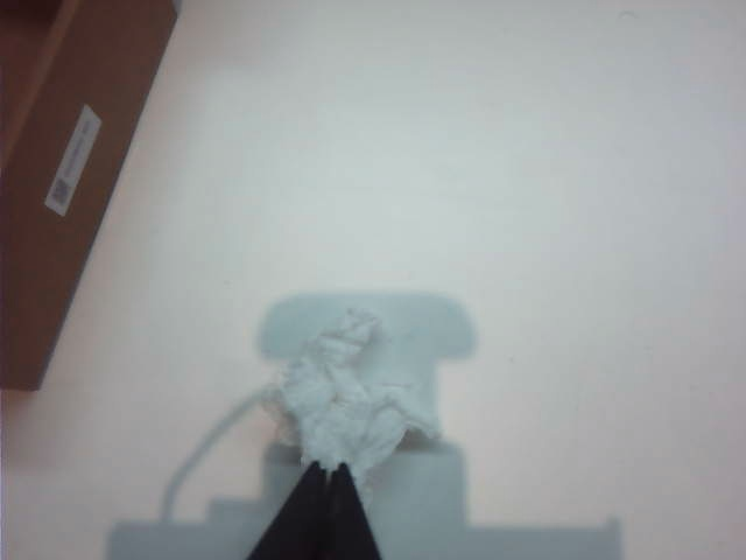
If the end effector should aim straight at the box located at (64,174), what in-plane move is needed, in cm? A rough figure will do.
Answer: left 11 centimeters, then up 1 centimeter
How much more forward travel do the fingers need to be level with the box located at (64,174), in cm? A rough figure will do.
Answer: 12 centimeters
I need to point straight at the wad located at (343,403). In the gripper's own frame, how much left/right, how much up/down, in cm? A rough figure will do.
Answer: left 1 centimeter, then down 6 centimeters
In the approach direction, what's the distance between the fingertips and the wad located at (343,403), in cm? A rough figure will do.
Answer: 8 centimeters
